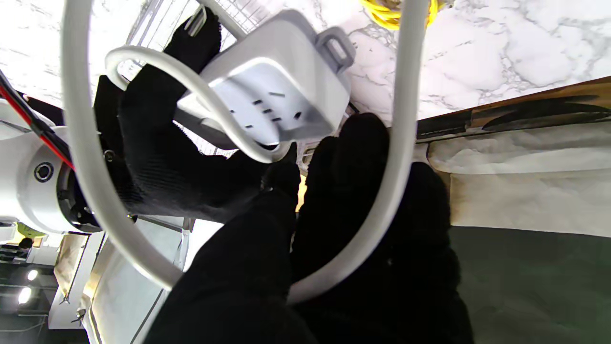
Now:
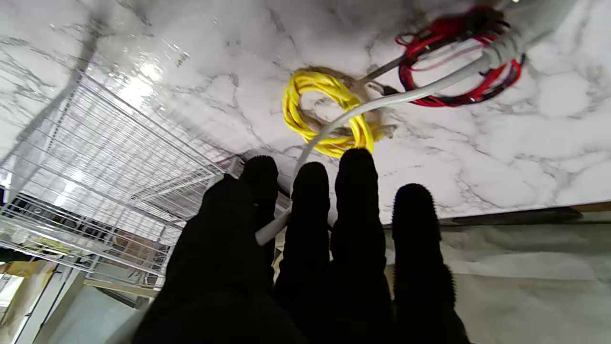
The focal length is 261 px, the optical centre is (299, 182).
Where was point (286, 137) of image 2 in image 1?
[351, 20]
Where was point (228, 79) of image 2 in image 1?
out of view
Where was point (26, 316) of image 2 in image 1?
[82, 247]
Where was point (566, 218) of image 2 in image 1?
[596, 116]
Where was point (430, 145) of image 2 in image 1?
[483, 16]
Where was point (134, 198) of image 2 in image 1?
hidden
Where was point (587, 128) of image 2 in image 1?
out of view
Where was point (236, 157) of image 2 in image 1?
hidden
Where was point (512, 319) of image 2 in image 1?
[531, 205]
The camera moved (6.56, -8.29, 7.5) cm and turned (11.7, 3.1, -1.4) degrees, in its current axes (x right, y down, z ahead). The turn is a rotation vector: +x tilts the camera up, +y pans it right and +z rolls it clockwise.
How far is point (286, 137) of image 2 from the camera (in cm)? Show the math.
Match in image 1: (351, 20)
Lens distortion: small
Without the rotation = (351, 20) rotated by (-11.7, -3.1, 1.4) degrees = (335, 88)
Disparity in x = 335 − 286 = 49 px
Pixels from centre = 335 − 299 = 36 px
Depth = (focal length × move right − pixels from centre × move ahead) ÷ disparity = (261 × 6.56 − 36 × 7.5) ÷ 49 = (1712.16 − 270) ÷ 49 = 1442.16 ÷ 49 = 29.4 cm
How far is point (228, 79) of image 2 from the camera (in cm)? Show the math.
Match in image 1: out of view, so can't triangulate
Depth by eye ≈ 23.7 cm
